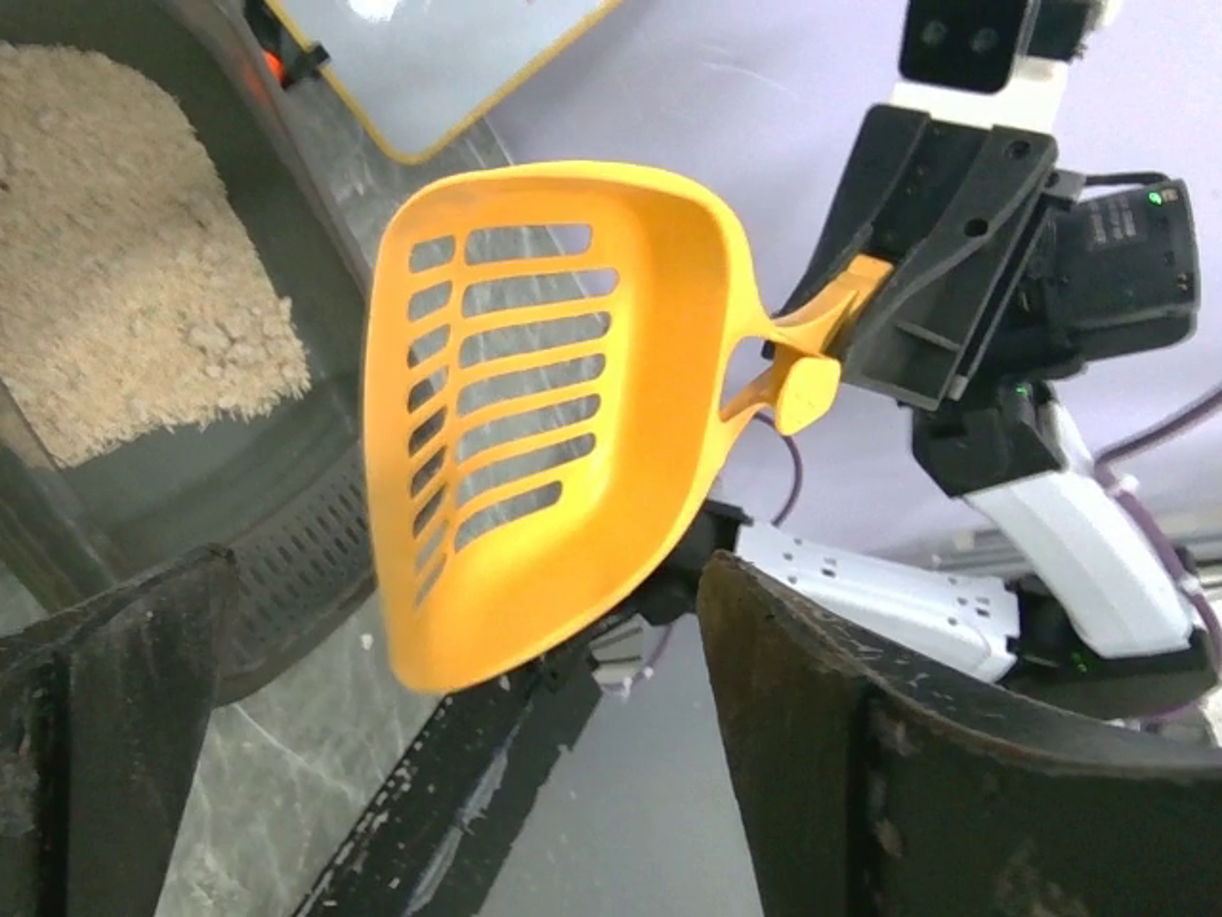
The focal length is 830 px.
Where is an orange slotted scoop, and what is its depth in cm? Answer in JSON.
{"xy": [550, 434], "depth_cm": 19.1}
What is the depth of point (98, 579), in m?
0.349
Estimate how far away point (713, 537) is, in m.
0.603
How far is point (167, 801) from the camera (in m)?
0.119
